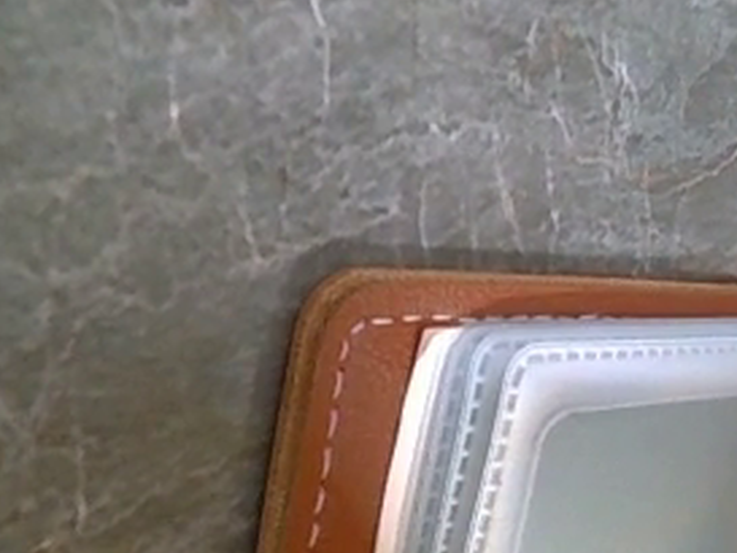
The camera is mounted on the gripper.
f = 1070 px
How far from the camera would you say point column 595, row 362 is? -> 8.9 centimeters.
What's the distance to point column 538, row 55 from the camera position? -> Its depth is about 8.4 centimeters.
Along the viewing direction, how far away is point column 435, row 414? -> It's 8.2 centimeters away.
